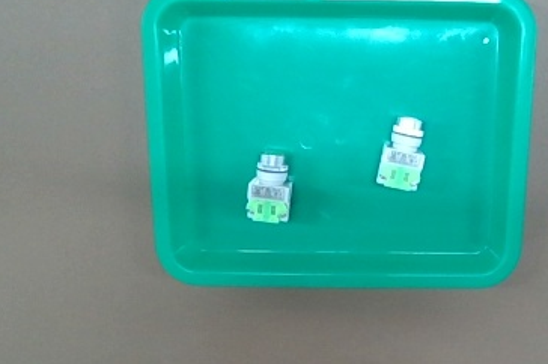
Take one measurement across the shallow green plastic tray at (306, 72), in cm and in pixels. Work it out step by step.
Actual size ≈ 33.0 cm
Opposite edges: (150, 134), (529, 138)
Size in the image = √((529 − 150)² + (138 − 134)²) = 379 px
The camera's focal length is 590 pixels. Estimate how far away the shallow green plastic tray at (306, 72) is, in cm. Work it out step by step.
Distance from the camera = focal length × actual size ÷ size in the image = 590 × 33.0 ÷ 379 = 51.4 cm
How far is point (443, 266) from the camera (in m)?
0.543
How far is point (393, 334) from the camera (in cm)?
57.9
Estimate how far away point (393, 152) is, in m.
0.512
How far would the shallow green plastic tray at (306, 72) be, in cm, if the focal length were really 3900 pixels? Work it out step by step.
Distance from the camera = focal length × actual size ÷ size in the image = 3900 × 33.0 ÷ 379 = 339.6 cm
